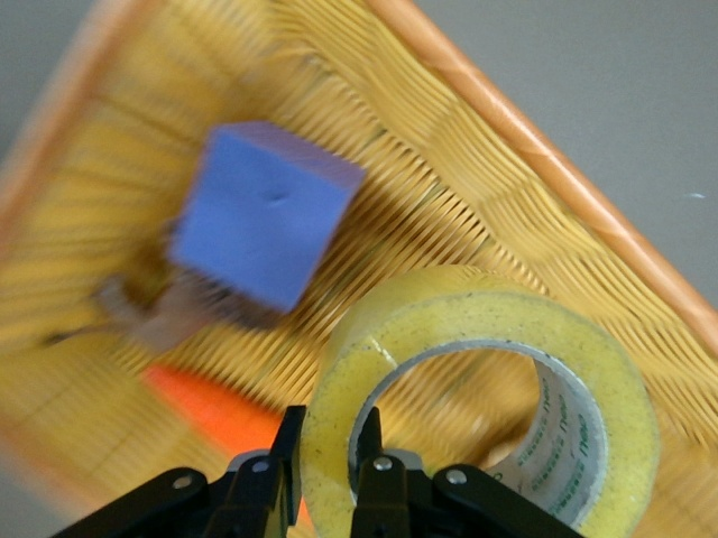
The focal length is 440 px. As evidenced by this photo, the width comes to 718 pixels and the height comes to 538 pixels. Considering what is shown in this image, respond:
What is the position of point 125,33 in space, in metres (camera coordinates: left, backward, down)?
(0.090, -0.164, -0.091)

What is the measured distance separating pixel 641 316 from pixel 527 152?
99 mm

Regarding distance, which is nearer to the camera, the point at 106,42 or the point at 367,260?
the point at 106,42

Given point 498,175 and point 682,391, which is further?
point 682,391

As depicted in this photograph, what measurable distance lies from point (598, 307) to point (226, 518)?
197 mm

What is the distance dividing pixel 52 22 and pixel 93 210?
0.106 meters

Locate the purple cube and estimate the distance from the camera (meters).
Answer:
(265,212), 0.181 meters

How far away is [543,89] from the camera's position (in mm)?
221

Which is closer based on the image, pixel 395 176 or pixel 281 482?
pixel 281 482

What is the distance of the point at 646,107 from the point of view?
22.0 centimetres

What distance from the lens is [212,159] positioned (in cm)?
17.6

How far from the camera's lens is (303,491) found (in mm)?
138

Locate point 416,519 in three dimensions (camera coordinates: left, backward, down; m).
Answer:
(-0.014, -0.106, 0.061)

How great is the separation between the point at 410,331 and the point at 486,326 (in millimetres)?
23

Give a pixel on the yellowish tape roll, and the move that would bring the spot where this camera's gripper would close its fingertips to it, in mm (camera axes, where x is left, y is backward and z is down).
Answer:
(482, 391), offset (-83, -94, 12)

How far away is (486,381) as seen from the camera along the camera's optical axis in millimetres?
256

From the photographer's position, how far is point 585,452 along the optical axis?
146 mm

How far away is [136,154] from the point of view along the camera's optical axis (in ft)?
0.690

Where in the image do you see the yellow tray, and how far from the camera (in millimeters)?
(539, 156), 163 millimeters

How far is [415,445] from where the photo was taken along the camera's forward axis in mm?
268
